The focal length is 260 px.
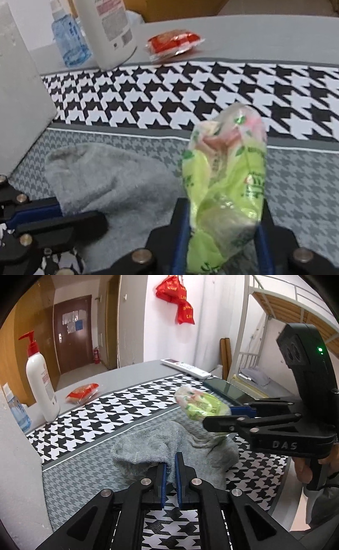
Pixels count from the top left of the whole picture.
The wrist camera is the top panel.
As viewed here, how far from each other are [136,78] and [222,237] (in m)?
0.26

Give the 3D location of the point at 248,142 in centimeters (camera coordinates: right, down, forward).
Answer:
(3.7, 0.2, 11.9)

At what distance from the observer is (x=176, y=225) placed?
9.8 centimetres

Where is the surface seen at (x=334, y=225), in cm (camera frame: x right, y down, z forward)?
(9.9, 5.6, 13.1)

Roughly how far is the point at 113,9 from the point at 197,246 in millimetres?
324

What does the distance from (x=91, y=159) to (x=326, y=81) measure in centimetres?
22.8

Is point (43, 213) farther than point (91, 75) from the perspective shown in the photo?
No

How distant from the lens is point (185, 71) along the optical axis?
11.89 inches

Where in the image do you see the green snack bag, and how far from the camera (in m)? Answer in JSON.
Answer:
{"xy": [225, 177], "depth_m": 0.113}

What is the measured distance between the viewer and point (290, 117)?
8.07 inches

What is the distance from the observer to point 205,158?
127 mm

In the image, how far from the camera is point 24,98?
0.27 meters

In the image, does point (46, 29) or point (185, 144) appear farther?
point (46, 29)

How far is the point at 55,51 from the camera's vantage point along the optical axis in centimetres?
53.5

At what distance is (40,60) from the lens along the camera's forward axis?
525 mm

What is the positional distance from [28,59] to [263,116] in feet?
0.86

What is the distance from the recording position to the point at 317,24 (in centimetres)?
32.1

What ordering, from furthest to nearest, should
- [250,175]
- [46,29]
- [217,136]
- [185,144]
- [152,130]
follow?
[46,29] > [152,130] > [185,144] > [217,136] > [250,175]
